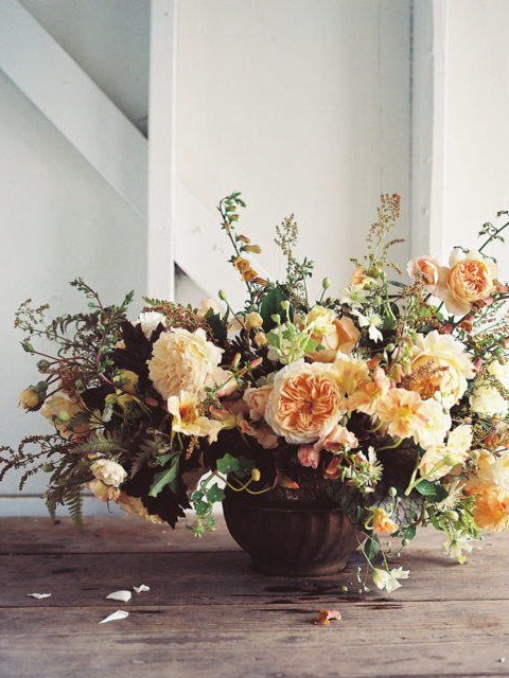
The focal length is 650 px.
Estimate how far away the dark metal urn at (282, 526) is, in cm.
92.2
